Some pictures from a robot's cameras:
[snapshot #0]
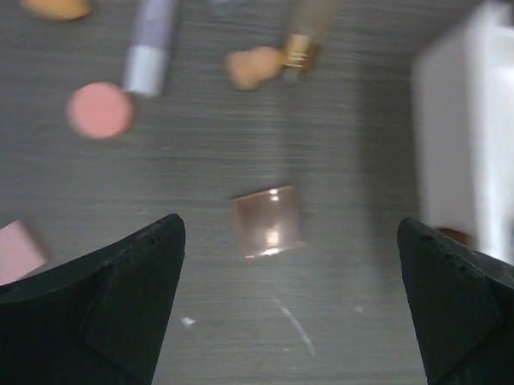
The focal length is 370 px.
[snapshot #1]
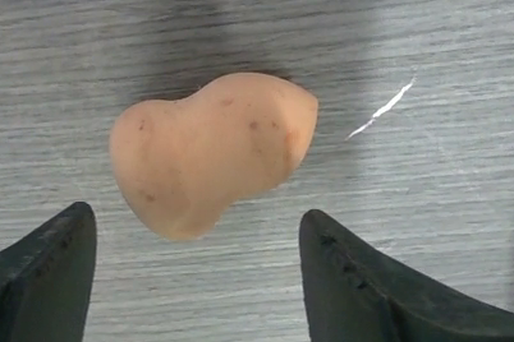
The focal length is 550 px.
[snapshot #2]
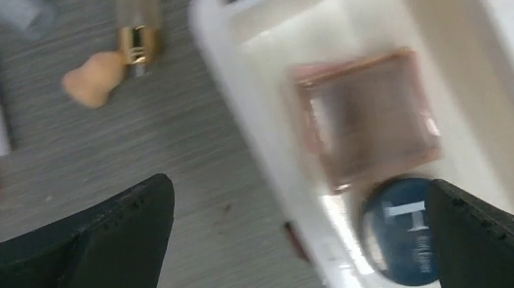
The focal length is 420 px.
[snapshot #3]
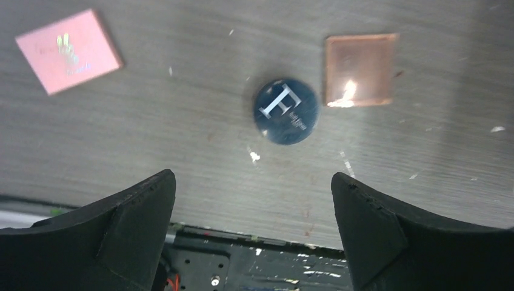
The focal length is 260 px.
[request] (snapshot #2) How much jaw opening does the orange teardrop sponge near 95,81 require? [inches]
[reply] 1.3 in
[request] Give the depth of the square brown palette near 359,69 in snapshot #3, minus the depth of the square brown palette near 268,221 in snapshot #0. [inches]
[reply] -5.5 in
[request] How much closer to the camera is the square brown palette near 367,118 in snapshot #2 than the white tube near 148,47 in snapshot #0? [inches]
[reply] 4.8 in
